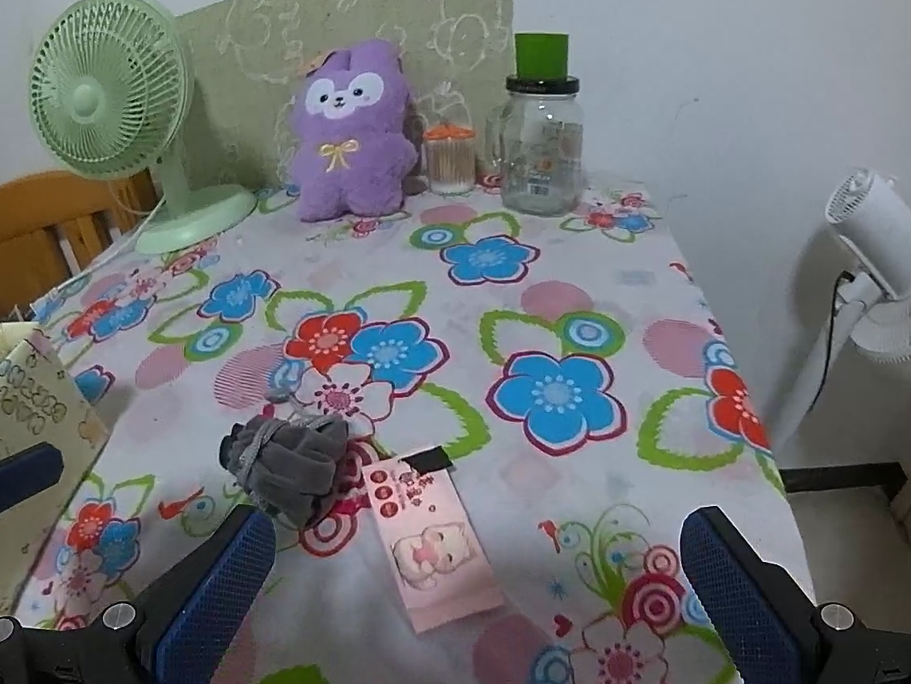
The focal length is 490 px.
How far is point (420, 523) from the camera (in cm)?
21.0
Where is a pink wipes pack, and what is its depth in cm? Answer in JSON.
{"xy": [442, 571], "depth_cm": 19.4}
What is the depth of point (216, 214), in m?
0.506
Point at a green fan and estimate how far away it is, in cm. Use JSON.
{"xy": [110, 81], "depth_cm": 31.3}
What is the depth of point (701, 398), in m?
0.276
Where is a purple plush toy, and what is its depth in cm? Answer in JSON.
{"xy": [353, 160], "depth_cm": 46.1}
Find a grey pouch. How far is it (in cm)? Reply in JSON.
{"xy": [282, 463], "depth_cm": 21.1}
